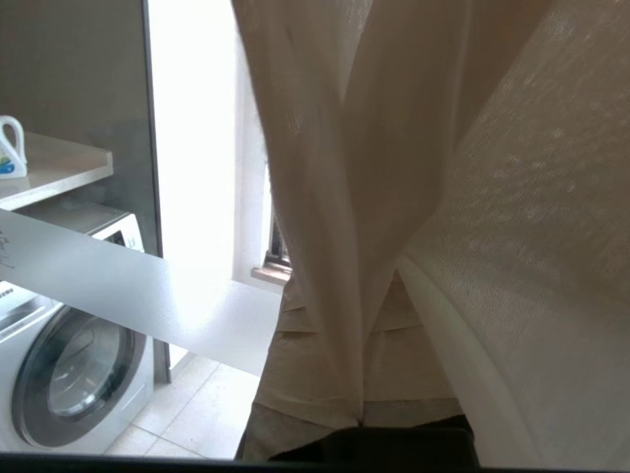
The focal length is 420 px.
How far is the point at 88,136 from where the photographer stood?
1.377 m

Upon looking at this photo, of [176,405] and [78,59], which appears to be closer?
[78,59]

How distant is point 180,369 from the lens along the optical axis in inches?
71.39

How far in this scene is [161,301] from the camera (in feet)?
1.032

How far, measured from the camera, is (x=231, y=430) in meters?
1.595

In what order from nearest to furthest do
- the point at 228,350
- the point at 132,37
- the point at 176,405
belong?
the point at 228,350, the point at 132,37, the point at 176,405

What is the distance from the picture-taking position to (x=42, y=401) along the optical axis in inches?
42.11

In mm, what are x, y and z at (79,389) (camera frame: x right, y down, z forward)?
(-703, 458, 1244)

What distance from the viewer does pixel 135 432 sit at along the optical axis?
1537 millimetres

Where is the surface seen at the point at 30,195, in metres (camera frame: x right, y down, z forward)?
(-0.803, -0.116, 1.174)

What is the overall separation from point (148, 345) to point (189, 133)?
2.506 ft

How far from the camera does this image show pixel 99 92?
129.0 cm

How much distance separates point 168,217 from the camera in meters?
1.493

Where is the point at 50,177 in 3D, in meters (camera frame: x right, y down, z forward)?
(-0.802, -0.178, 1.263)

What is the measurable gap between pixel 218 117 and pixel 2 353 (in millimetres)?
1078

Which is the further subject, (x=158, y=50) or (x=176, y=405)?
(x=176, y=405)

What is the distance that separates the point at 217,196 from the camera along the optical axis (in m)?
1.807

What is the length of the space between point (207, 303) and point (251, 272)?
1.840 m

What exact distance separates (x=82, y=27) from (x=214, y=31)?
441 mm

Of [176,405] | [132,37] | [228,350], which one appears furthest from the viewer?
[176,405]

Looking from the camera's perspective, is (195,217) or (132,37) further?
(195,217)

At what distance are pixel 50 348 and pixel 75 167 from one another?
0.590 meters

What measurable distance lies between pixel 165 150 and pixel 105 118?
0.204 meters
